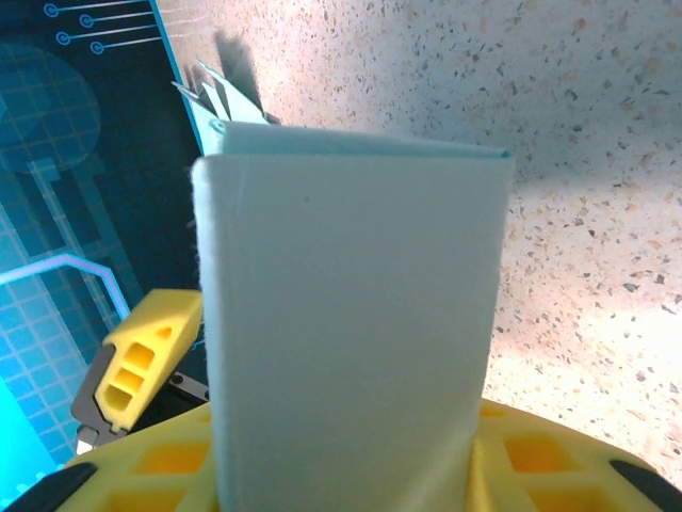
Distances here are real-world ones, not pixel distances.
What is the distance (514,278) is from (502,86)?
7.9 centimetres

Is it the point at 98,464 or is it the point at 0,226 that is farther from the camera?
the point at 0,226

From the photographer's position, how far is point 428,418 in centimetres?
6.3

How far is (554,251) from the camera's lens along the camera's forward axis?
157 millimetres

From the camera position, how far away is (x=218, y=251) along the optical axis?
1.83 inches

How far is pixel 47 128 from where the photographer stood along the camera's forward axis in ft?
2.04

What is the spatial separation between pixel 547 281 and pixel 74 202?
713mm

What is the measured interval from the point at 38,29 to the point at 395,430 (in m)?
0.78

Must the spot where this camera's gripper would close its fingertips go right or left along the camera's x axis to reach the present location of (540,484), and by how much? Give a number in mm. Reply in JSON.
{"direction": "right", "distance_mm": 26}

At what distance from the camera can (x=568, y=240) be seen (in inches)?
5.90

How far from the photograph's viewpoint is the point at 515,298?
7.22 inches

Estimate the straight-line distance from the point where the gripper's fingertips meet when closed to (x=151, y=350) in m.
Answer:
0.11

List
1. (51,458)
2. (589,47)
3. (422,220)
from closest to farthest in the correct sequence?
(422,220) < (589,47) < (51,458)

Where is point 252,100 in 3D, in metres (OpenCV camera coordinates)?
(-0.083, -0.146, 0.380)

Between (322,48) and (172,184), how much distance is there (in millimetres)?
551

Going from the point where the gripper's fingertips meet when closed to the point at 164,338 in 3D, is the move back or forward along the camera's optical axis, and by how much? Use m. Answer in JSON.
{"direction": "forward", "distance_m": 0.072}

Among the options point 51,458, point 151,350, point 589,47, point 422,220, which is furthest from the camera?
point 51,458

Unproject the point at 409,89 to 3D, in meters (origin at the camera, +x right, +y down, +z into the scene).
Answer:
(0.031, -0.080, 0.194)

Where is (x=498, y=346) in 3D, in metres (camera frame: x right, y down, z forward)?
(0.077, 0.042, 0.205)

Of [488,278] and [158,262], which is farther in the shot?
[158,262]

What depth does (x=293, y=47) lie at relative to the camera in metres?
0.28

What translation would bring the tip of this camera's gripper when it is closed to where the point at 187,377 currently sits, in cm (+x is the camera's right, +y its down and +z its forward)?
(-8.7, 3.0, 13.6)

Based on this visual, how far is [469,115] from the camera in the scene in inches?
6.64

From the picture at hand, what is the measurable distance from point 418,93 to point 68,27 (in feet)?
2.19

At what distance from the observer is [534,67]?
0.451 feet

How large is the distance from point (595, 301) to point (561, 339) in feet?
0.09

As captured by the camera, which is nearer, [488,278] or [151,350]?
[488,278]
